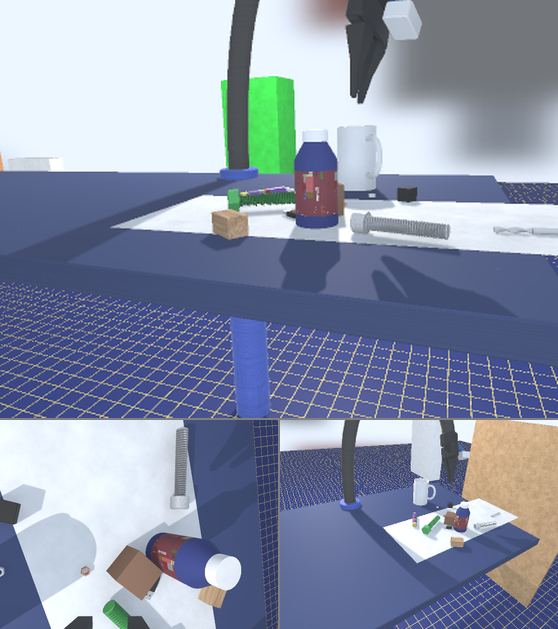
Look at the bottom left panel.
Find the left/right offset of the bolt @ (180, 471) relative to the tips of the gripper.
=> Right: 7.2 cm
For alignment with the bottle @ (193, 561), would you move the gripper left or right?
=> Right
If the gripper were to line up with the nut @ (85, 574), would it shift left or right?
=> Left
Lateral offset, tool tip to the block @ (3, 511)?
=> Left: 10.5 cm
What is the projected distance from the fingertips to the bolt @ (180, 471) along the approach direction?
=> 17.0 cm
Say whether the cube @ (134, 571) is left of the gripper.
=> No
